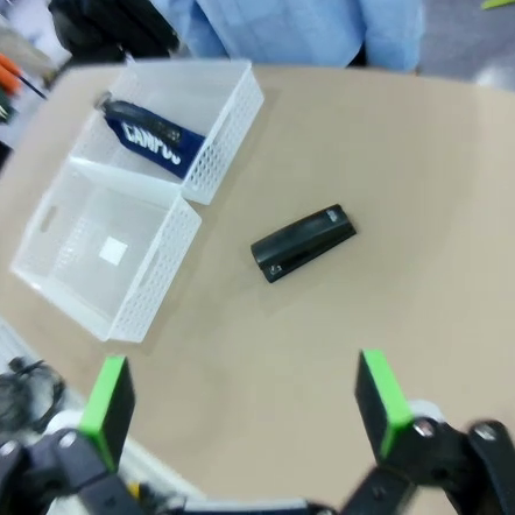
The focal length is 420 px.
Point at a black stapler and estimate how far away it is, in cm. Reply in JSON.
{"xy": [293, 246], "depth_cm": 45.8}
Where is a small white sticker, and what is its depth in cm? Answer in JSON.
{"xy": [114, 247], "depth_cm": 64.8}
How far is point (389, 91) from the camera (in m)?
0.522
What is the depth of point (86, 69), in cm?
95.6
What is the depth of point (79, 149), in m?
0.692
